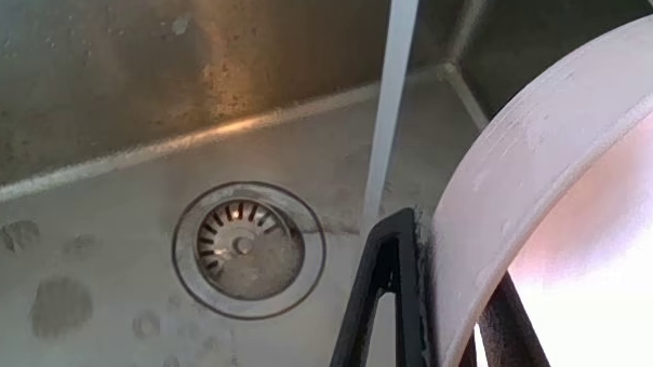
The range from the camera to the spot at pixel (x=120, y=125) is 21 inches.
Seen from the camera, the spot at pixel (x=196, y=214) lies at a depth of 21 inches.
Measured point to point, the spot at pixel (x=88, y=257) and the spot at pixel (x=258, y=146) are 6 inches apart.
The estimated depth of the spot at pixel (x=110, y=112) from the camera is 20 inches.
